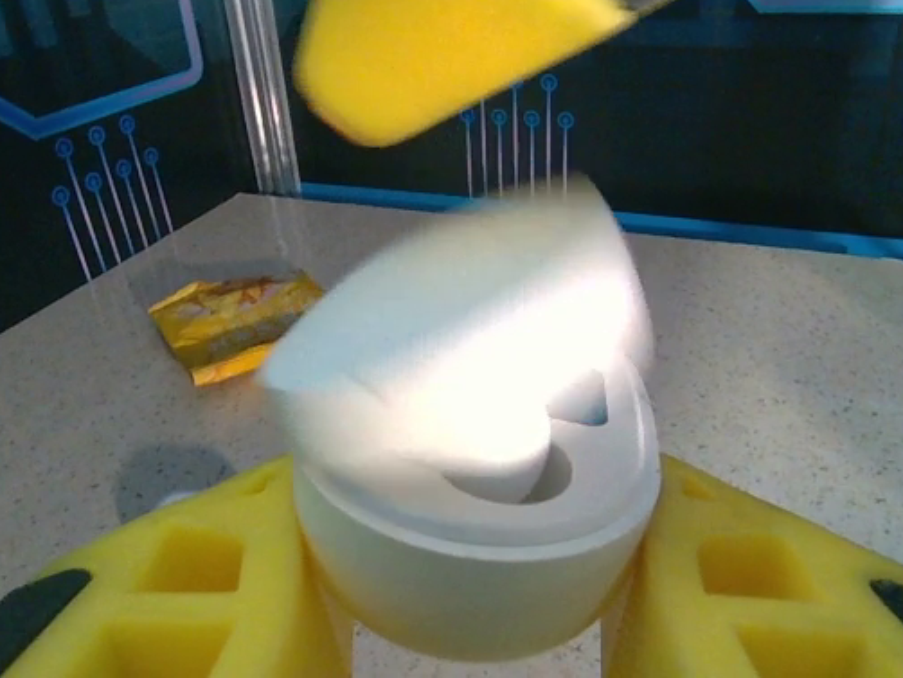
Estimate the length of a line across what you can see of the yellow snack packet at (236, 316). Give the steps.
Real span ~ 12.4 cm
Edge pixels: (175, 354), (306, 275)
Span in the image = sqrt((306 - 175)**2 + (354 - 275)**2) = 153 px
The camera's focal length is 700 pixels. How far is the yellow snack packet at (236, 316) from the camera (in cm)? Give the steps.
Depth = focal length * real span / span in the image = 700 * 12.4 / 153 = 56.7 cm
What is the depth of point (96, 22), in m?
0.633
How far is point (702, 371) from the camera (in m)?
0.478
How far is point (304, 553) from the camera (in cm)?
6.7
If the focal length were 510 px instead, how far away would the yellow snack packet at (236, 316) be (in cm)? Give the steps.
Depth = focal length * real span / span in the image = 510 * 12.4 / 153 = 41.3 cm
